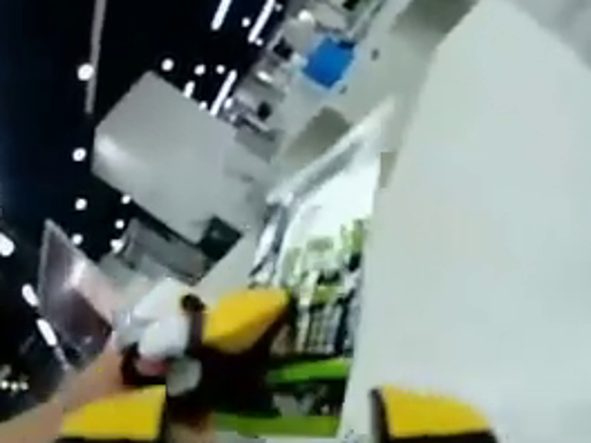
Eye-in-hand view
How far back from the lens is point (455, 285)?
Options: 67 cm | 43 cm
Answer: 43 cm
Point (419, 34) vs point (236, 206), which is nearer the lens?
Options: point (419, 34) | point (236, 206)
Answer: point (419, 34)
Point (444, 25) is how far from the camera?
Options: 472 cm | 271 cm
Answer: 271 cm
